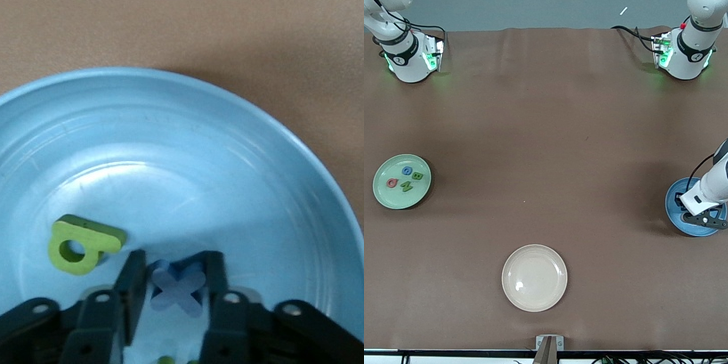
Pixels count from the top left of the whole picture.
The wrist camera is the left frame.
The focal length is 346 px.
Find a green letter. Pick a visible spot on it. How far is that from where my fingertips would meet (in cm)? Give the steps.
Where the fingertips would meet: at (175, 284), depth ≈ 16.4 cm
Green letter: at (80, 243), depth ≈ 15.5 cm
Ahead = object depth - fingertip depth = 15.5 - 16.4 = -0.9 cm
Right of the fingertips ≈ -4.2 cm
Down from the fingertips ≈ -2.2 cm
Distance = sqrt(ahead^2 + right^2 + down^2) = sqrt((-0.9)^2 + (-4.2)^2 + (-2.2)^2) = 4.8 cm
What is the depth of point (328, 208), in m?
0.133
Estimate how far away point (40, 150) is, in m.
0.152
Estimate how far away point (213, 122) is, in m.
0.139
